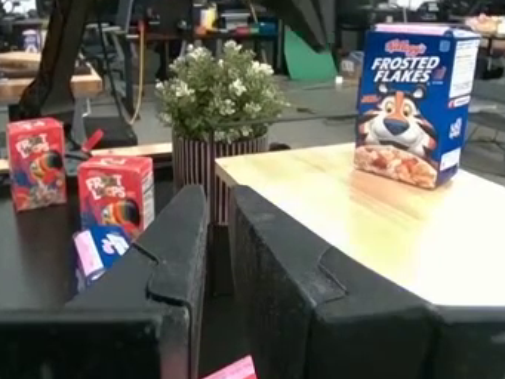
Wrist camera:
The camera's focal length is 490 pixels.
- Along the approach axis only, how far from the fingertips to the blue box at (102, 243)? Use a full sentence.
- Along the tool axis, the blue box at (102, 243) sits beyond the tool tip by 7.8 inches.
- The gripper needs to line up with the blue box at (102, 243); what side-to-side move does that take? Use a full sentence.
- The side-to-side move that centers the gripper on the blue box at (102, 243) is 2.7 inches left.
- Up or down, and how much, to bring the fingers in line with the blue box at (102, 243) in the wrist camera picture? Use a full sentence.
- In the gripper frame, the vertical correction needed to align with the blue box at (102, 243) is 5.4 inches down.
